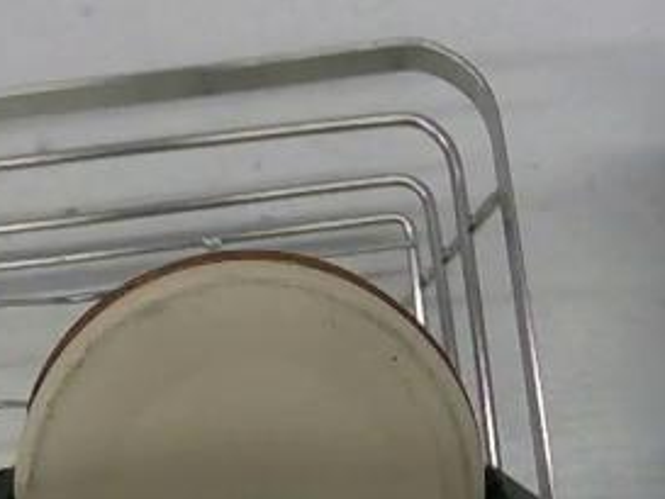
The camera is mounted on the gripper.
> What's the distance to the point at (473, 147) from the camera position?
Roughly 0.338 meters.
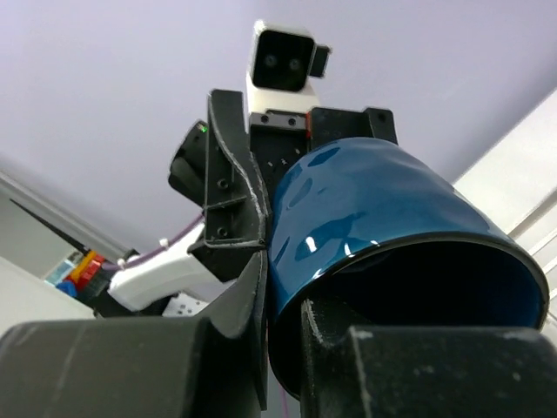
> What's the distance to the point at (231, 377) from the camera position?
Roughly 0.051 meters.
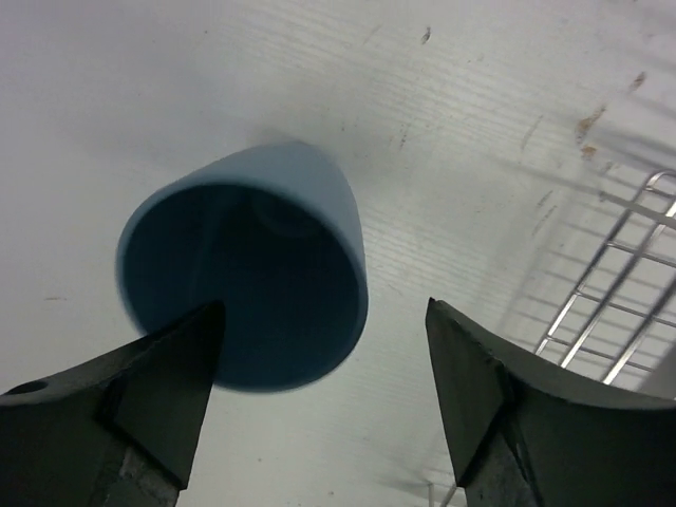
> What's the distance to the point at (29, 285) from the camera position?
Roughly 0.246 meters.
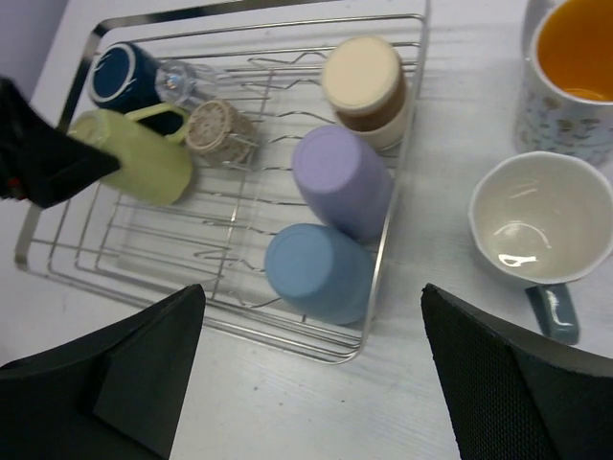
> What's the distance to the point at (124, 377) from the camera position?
Roughly 0.086 meters.
